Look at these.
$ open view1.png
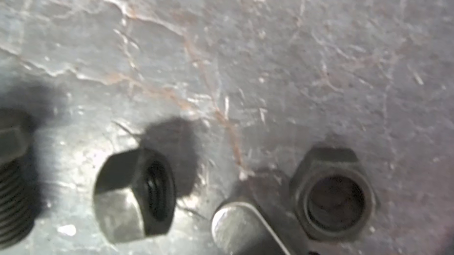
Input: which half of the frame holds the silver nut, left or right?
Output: left
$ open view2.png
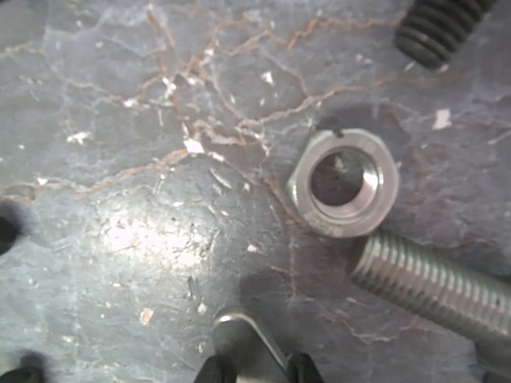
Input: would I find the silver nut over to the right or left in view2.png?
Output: right
